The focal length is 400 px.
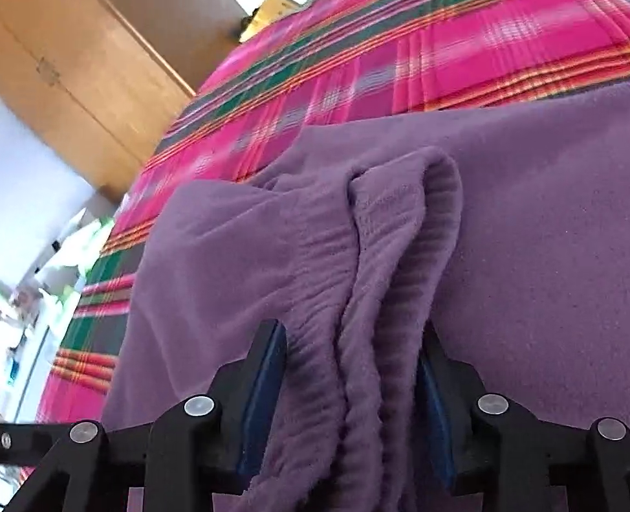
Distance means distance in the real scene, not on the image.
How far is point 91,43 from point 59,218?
81.7cm

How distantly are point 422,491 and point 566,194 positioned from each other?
0.324 ft

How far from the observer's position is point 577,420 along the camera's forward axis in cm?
7.7

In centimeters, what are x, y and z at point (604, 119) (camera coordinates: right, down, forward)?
(10.1, -4.6, 10.6)

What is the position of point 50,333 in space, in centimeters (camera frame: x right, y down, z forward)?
(-73.3, 22.4, 91.1)

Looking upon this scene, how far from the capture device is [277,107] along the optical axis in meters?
0.328

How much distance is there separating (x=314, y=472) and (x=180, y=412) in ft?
0.128

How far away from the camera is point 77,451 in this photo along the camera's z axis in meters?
0.064

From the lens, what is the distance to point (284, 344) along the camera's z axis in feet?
0.389

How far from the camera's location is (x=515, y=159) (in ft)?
0.406

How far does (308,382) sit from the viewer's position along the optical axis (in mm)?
111

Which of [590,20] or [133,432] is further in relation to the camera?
[590,20]

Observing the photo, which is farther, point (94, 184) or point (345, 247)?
point (94, 184)

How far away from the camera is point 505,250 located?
0.113 m

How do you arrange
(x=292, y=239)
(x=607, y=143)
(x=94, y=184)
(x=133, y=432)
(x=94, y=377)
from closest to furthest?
1. (x=133, y=432)
2. (x=607, y=143)
3. (x=292, y=239)
4. (x=94, y=377)
5. (x=94, y=184)

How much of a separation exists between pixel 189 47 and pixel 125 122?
13.49 inches

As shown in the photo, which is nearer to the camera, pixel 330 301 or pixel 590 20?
pixel 330 301

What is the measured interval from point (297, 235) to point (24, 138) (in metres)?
1.786

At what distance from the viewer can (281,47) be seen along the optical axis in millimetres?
453

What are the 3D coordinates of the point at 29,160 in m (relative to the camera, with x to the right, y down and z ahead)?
(-1.237, -0.375, 1.352)

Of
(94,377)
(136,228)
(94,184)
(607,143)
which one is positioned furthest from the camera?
(94,184)

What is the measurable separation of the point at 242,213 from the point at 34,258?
1629mm

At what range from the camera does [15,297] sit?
1.083m
